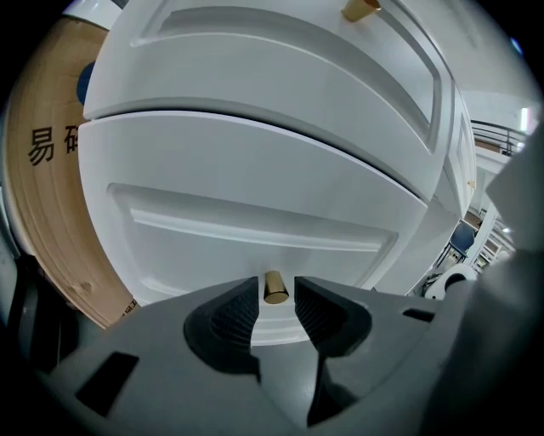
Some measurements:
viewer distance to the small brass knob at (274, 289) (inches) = 4
